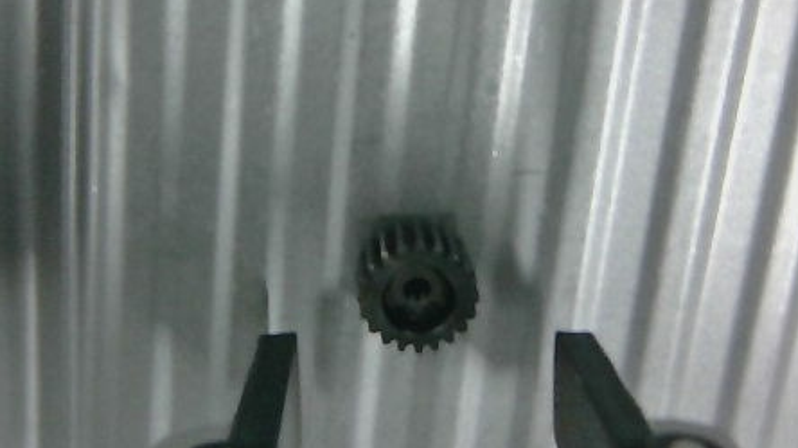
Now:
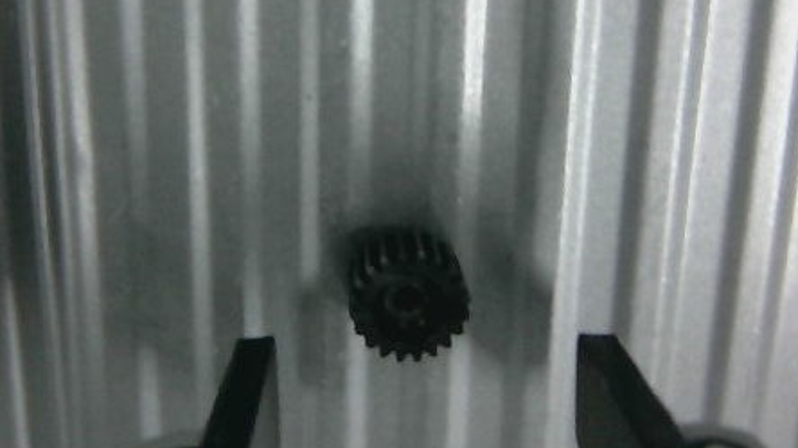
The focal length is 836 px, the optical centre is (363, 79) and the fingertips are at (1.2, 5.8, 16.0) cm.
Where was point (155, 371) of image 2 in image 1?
[169, 363]
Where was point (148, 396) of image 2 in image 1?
[160, 388]
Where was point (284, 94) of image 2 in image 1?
[327, 29]
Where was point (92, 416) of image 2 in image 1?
[104, 410]
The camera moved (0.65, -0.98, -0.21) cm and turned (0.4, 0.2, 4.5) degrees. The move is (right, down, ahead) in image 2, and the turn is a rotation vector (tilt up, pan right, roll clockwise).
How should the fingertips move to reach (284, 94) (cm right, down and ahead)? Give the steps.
Match in image 1: (327, 29)
Lens distortion: small
Corrected for the turn = (327, 29) rotated by (-0.4, -0.2, -4.5) degrees = (321, 38)
Shift in y = 38 - 94 = -56 px
Pixels from centre = 38 - 79 = -41 px
Depth = (focal length · move down - pixels from centre · move ahead) / shift = (836 · (-0.98) - (-41) · (-0.21)) / (-56) = (-819.28 - 8.61) / (-56) = -827.89 / (-56) = 14.8 cm
Right of the camera = (x - centre x) · depth / focal length = (284 - 363) · 14.8 / 836 = -1.4 cm
Down from the camera = (y - centre y) · depth / focal length = (94 - 79) · 14.8 / 836 = 0.3 cm
Offset = (right, down, depth) - fingertips = (-1.4, 0.3, 14.8) - (1.2, 5.8, 16.0) = (-2.6, -5.5, -1.2) cm
Between the fingers? no
